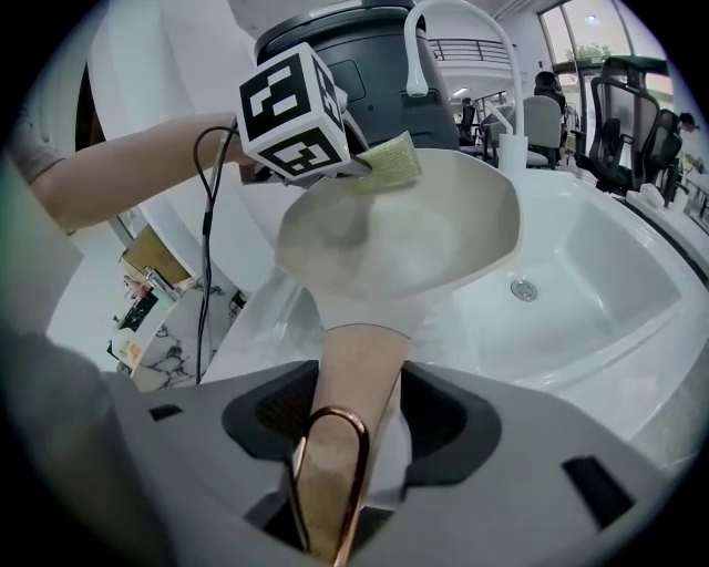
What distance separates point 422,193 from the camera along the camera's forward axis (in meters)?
0.270

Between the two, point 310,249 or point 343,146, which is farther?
point 310,249

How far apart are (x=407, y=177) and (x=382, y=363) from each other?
11.47 inches

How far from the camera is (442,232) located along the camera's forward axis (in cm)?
24.2

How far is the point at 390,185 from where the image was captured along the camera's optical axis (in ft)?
0.925

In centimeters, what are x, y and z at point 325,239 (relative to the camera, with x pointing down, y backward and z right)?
(-6.7, -25.7, -5.0)

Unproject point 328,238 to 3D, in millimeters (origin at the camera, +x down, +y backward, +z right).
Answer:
(-70, -261, -46)

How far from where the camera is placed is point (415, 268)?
0.225 metres

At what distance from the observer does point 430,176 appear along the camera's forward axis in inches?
9.89

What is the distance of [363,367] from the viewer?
0.096 meters

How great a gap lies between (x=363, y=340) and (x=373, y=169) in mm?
257

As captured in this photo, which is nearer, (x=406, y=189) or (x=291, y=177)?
(x=291, y=177)

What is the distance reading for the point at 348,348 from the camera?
10.7 centimetres

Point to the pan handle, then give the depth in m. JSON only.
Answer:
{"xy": [360, 353], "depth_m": 0.103}

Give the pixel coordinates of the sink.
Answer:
(599,277)

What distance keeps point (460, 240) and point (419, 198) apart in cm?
11.6

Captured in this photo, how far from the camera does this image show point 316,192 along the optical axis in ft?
0.847

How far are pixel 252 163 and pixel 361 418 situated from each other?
26.3cm
